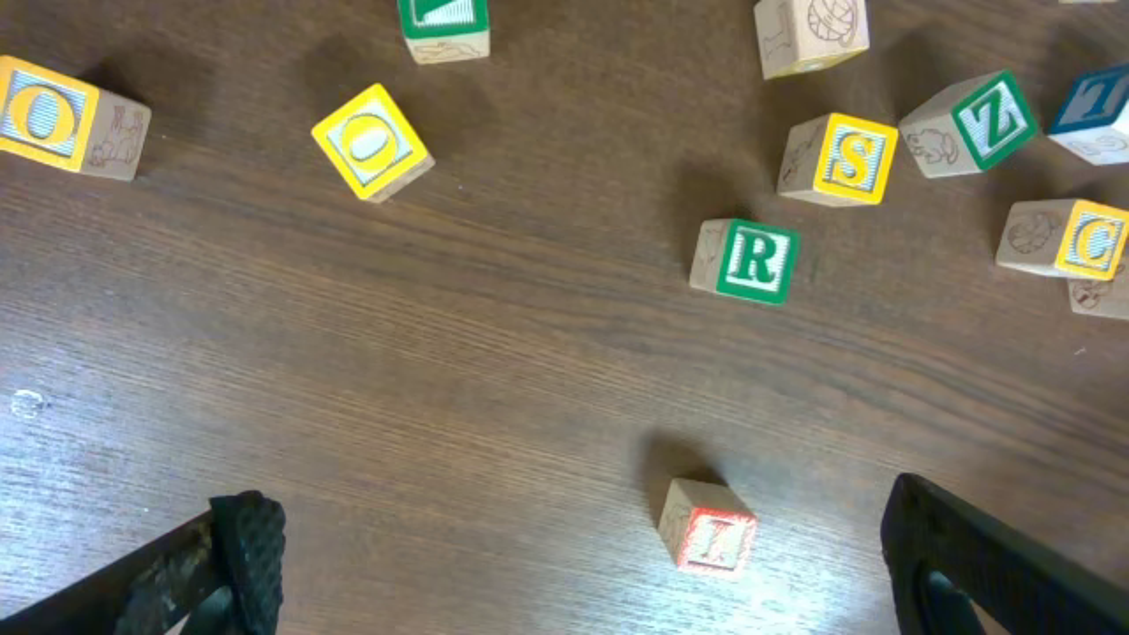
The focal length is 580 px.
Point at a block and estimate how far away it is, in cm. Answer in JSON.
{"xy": [366, 138], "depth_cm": 20.4}
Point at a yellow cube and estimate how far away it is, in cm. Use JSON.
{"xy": [840, 147], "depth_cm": 22.5}
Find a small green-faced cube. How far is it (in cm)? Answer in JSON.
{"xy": [747, 253], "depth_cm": 22.6}
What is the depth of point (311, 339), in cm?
24.1
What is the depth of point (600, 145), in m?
0.244
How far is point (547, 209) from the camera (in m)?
0.245
